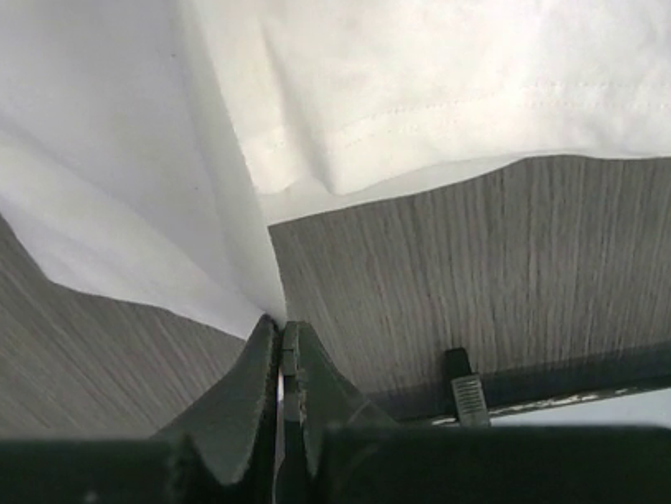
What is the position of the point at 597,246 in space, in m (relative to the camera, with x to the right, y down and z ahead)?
(0.098, -0.002, 0.248)

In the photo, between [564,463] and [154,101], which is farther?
[154,101]

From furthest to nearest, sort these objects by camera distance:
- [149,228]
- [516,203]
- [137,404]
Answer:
1. [137,404]
2. [516,203]
3. [149,228]

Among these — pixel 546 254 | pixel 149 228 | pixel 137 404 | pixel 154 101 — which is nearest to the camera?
pixel 154 101

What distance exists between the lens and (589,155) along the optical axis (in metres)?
0.197

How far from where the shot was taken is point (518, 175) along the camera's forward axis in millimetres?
218

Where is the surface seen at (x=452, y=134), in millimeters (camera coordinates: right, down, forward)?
(34, -34, 191)

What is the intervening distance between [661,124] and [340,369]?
0.168 m

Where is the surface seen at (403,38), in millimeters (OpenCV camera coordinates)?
(18, -56, 170)

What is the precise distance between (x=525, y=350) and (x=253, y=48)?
0.193 m

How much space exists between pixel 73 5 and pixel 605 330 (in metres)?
0.247

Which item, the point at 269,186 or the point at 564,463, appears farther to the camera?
the point at 269,186

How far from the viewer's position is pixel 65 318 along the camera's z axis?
0.823 ft

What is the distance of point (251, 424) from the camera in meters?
0.083

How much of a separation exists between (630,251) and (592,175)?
47mm

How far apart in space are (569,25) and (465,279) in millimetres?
110

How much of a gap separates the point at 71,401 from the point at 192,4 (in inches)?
8.24

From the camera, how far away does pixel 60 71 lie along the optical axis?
162 mm

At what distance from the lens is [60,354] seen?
0.268 m

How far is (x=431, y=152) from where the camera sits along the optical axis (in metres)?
0.194

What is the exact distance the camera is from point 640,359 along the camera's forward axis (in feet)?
1.021

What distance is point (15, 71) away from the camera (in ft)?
0.526

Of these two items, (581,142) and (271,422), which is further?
(581,142)
